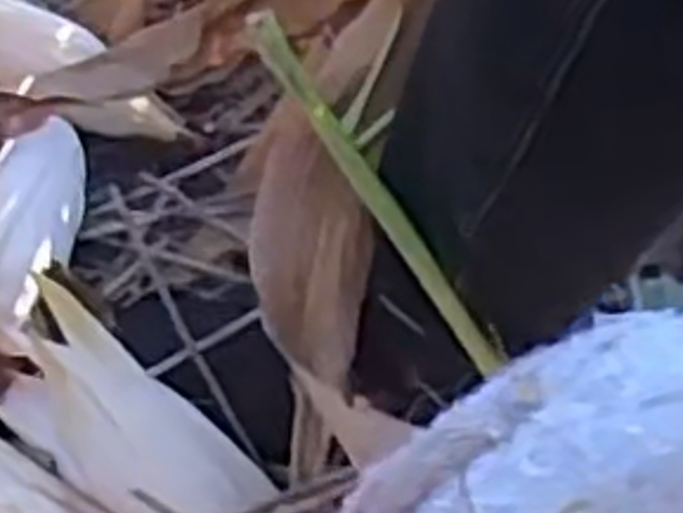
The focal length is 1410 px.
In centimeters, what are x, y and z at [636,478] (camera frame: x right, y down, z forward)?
(5.8, 4.5, 29.3)

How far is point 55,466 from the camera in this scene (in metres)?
0.657

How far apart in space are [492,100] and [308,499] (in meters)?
0.199

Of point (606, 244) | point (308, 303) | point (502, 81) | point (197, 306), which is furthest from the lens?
point (197, 306)

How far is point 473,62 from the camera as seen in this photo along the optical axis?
1.637 feet

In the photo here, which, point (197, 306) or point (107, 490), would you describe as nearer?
point (107, 490)

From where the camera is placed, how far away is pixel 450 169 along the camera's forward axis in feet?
1.786

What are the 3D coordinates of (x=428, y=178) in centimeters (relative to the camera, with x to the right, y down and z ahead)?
(3.3, -3.0, 56.8)

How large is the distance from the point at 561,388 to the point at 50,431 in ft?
1.303

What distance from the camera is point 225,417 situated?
67.9 centimetres

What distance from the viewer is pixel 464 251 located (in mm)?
561

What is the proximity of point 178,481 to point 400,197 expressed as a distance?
0.171 metres

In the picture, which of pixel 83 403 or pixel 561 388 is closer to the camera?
pixel 561 388

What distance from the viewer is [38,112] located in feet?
2.504

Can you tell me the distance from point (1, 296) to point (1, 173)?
79 mm

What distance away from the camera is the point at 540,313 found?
597 millimetres

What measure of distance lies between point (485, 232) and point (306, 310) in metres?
0.103

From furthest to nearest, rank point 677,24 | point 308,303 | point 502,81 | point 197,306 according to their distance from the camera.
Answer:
point 197,306 → point 308,303 → point 502,81 → point 677,24

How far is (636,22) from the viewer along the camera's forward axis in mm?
435

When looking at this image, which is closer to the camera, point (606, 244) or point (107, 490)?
point (606, 244)

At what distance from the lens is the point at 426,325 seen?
2.048 ft

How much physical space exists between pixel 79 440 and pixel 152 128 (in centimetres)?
21.2

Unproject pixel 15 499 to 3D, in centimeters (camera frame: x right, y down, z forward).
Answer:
(-14.9, 11.2, 63.4)
